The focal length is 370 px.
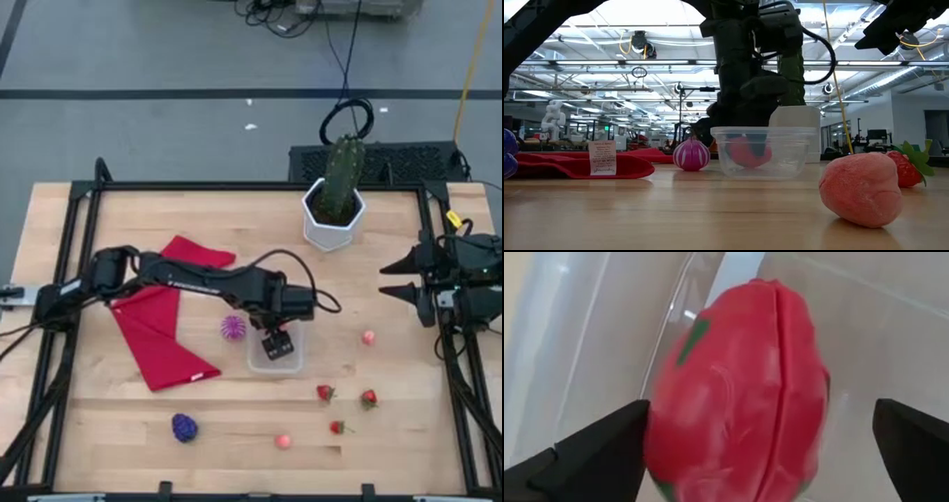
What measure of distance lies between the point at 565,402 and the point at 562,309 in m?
0.033

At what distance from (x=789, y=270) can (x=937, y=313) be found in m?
0.053

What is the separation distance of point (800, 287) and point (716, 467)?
2.66 inches

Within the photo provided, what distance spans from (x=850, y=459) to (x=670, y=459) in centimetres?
7.6

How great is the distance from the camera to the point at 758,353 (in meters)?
0.085

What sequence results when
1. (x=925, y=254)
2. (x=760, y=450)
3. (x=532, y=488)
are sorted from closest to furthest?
(x=532, y=488) < (x=760, y=450) < (x=925, y=254)

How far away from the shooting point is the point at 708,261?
0.121 metres

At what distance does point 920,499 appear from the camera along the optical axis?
0.282ft

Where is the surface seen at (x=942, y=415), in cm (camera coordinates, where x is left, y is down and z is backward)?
(-7.8, 1.4, -13.3)

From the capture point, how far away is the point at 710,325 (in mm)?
92

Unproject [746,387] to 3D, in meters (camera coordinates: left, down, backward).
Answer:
(-0.004, 0.002, -0.084)

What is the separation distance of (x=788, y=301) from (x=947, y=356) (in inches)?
2.85

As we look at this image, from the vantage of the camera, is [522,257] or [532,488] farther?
[522,257]

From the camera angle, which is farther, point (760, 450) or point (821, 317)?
point (821, 317)

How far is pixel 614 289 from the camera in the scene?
123 mm

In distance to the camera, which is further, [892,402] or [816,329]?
[816,329]

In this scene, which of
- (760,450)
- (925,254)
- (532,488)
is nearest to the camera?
(532,488)

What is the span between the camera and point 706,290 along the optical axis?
123 mm

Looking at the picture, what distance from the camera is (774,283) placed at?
96mm

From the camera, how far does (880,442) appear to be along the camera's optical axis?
103 mm

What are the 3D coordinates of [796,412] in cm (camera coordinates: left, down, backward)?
(-1.6, 0.8, -8.7)

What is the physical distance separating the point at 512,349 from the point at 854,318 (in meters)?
0.119

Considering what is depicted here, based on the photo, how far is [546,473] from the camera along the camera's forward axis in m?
0.066
